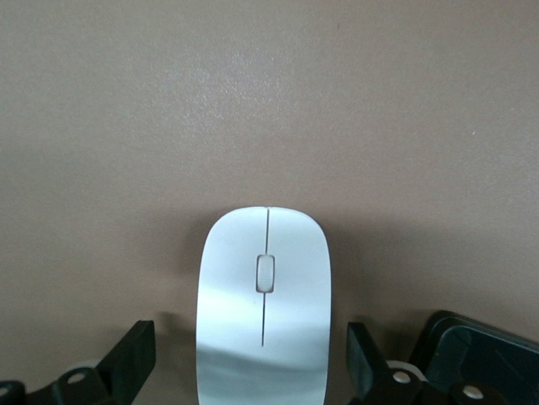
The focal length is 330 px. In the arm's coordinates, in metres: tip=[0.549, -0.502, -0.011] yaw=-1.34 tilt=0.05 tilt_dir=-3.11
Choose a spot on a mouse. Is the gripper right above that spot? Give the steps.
Mouse: at (263, 295)
Where the gripper would land: (251, 329)
Gap right in the image ≈ 0.006 m
Gap up in the image ≈ 0.026 m
Image right, in the arm's axes = (cos(yaw), sin(yaw)) = (cos(-1.34), sin(-1.34)) = (0.229, -0.973)
Image up, in the arm's axes = (-sin(yaw), cos(yaw)) = (0.973, 0.229)
Move = gap right · image right + gap up · image up = 0.006 · (0.229, -0.973) + 0.026 · (0.973, 0.229) = (0.027, 0.000) m
New position = tip + move = (0.549, -0.502) + (0.027, 0.000) = (0.576, -0.502) m
Distance to move = √(0.027² + 0.000²) = 0.027 m
Lined up (within 0.02 m)? 0.027 ≥ 0.02, so no
